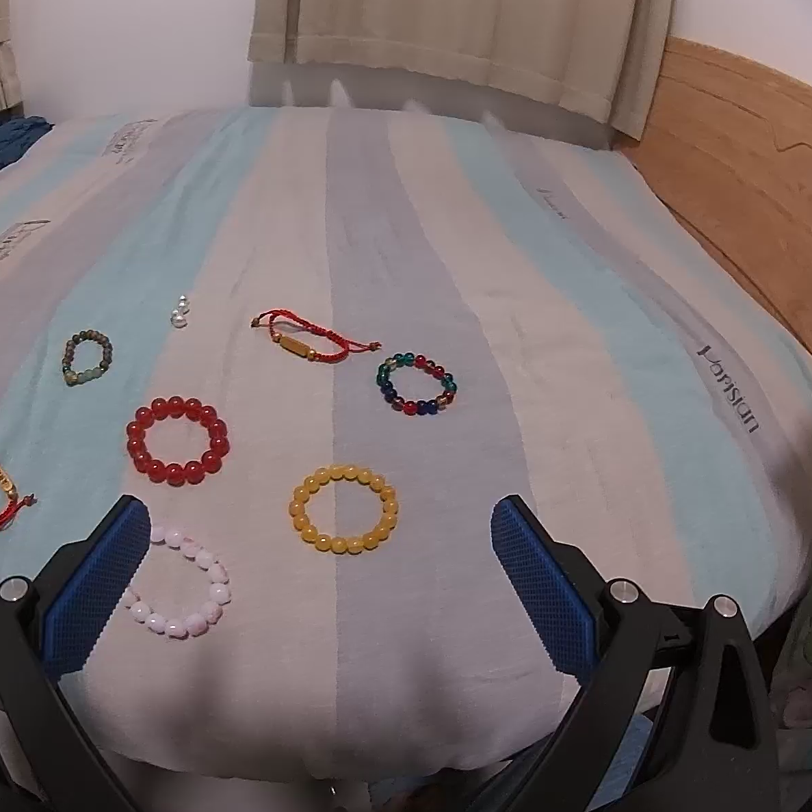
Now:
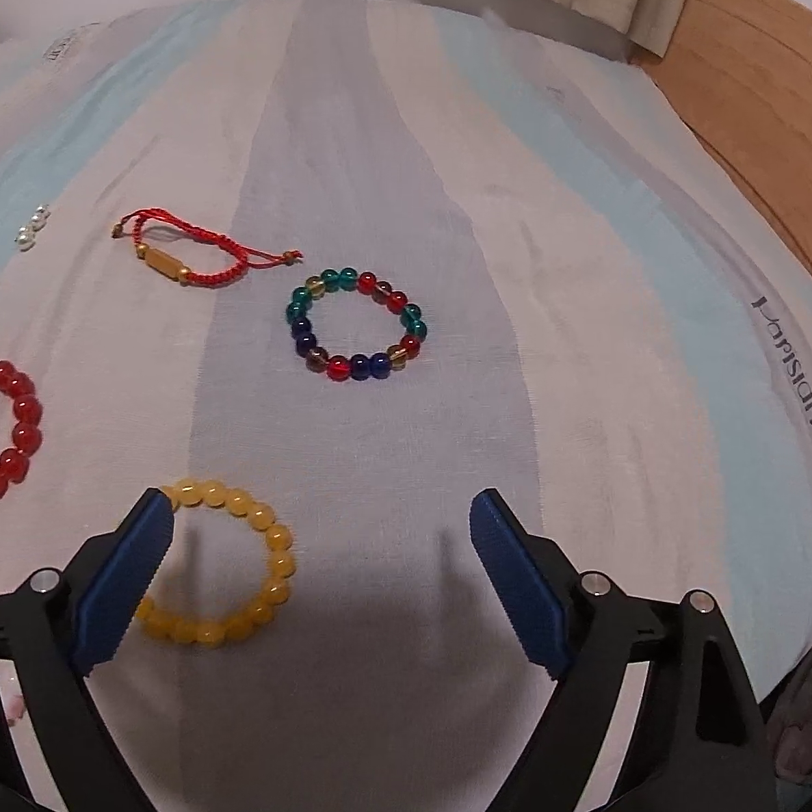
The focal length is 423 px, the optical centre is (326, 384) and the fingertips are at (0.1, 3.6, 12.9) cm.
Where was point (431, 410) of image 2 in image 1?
[464, 430]
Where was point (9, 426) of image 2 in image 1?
[201, 439]
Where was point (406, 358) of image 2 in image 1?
[446, 403]
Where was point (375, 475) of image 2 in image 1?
[436, 463]
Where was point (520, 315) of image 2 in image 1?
[511, 377]
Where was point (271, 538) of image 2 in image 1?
[383, 494]
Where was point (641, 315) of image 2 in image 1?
[599, 370]
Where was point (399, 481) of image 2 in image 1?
[449, 466]
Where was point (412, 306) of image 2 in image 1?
[447, 374]
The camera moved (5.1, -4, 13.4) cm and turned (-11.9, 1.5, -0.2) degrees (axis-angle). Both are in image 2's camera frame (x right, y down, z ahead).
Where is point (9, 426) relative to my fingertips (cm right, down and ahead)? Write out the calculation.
Match in image 1: (201, 439)
Lens distortion: too large to triangulate
Estimated depth ≈ 15.4 cm
Right of the camera ≈ -14.6 cm
Down from the camera ≈ 1.9 cm
From the fingertips = (right, down, depth) - fingertips = (-14.6, 1.9, 15.4) - (0.1, 3.6, 12.9) = (-14.7, -1.7, 2.5) cm
Is that point where the fingertips would close? no
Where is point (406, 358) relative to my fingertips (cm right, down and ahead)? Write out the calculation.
Match in image 1: (446, 403)
Lens distortion: too large to triangulate
Estimated depth ≈ 18.8 cm
Right of the camera = (x - centre x) · depth / focal length = (406 - 326) · 18.8 / 423 = 3.6 cm
Down from the camera = (y - centre y) · depth / focal length = (358 - 384) · 18.8 / 423 = -1.2 cm
From the fingertips = (right, down, depth) - fingertips = (3.6, -1.2, 18.8) - (0.1, 3.6, 12.9) = (3.5, -4.8, 5.9) cm
Is that point where the fingertips would close? no
